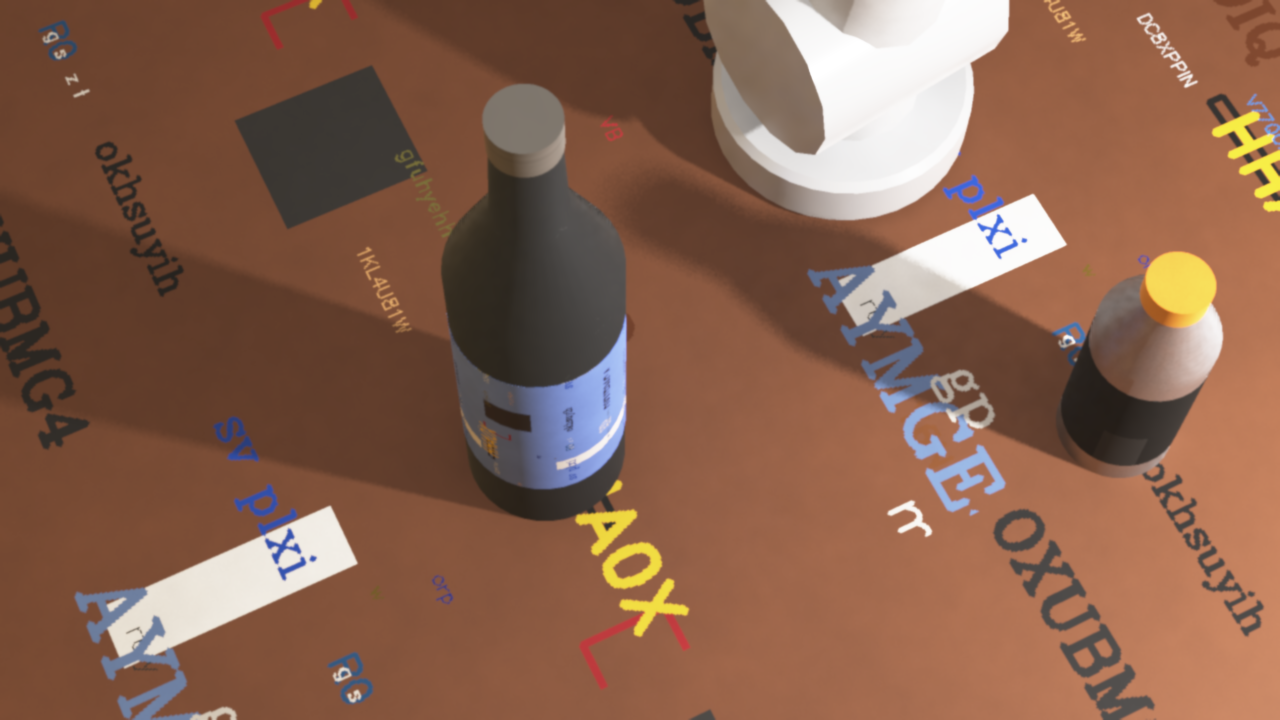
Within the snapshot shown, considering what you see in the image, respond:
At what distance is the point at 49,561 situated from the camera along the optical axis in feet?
3.581

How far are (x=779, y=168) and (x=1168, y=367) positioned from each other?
0.232 meters

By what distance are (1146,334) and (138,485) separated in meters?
0.475

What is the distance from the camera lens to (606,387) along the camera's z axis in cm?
100.0

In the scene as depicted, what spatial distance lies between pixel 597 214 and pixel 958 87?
0.300 meters

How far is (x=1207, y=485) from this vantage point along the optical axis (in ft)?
3.652

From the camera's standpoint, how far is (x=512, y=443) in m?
1.024

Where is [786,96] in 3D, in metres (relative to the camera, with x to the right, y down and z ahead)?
(0.069, -0.125, 1.101)

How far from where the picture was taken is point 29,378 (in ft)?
3.715

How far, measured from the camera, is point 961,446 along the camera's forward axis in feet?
3.677

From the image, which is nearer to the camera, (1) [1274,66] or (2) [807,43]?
(2) [807,43]

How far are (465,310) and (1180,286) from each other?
1.006 ft

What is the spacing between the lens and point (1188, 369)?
3.339 feet

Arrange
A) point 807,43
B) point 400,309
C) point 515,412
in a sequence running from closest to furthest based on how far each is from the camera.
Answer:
point 515,412, point 807,43, point 400,309

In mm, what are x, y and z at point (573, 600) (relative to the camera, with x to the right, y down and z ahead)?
(-31, 112, 1085)

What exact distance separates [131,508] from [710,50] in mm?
381

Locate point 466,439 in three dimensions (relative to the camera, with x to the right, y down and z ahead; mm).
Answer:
(-81, 37, 1079)

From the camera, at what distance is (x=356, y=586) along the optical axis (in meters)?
1.087

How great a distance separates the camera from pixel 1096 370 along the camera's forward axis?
3.424ft

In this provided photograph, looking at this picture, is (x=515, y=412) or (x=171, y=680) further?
(x=171, y=680)

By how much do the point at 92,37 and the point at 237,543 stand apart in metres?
0.300

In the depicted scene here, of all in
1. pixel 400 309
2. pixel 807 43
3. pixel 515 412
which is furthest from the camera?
pixel 400 309
